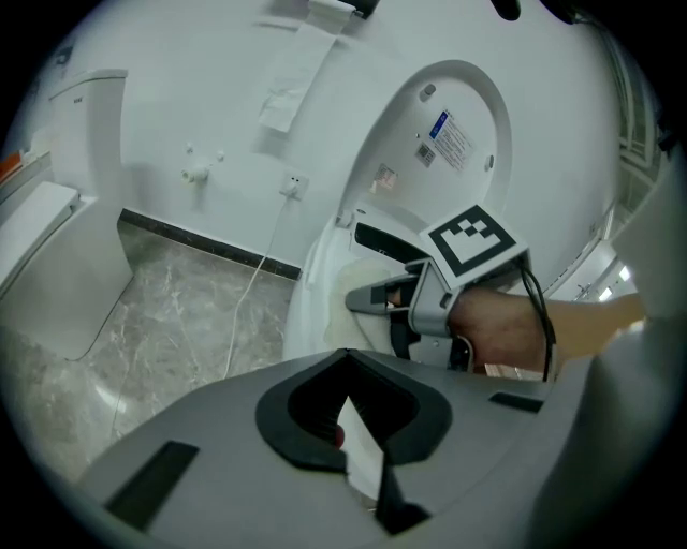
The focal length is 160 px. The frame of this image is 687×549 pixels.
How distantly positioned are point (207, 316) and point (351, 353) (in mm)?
637

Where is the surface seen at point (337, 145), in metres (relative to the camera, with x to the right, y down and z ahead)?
(-0.021, -0.392, 0.417)

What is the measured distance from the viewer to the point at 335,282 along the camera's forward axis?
0.803ft

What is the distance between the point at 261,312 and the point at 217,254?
37.3 cm

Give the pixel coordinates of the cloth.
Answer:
(364, 282)

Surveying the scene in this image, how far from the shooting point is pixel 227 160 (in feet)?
1.326

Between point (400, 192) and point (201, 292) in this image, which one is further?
point (201, 292)

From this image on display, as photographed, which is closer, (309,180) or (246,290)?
(309,180)

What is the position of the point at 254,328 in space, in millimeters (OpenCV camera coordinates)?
(-335, 208, 544)

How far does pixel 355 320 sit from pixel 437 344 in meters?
0.107

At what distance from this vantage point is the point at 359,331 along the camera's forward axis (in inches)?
7.65

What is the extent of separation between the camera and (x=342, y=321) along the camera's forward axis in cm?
20.3

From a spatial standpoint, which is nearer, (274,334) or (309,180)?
(309,180)

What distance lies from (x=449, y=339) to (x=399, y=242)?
258 mm

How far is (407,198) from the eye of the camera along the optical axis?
34.1 centimetres

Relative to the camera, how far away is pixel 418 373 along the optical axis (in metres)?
0.073

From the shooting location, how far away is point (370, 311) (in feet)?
0.563

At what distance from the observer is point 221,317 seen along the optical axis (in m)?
0.502
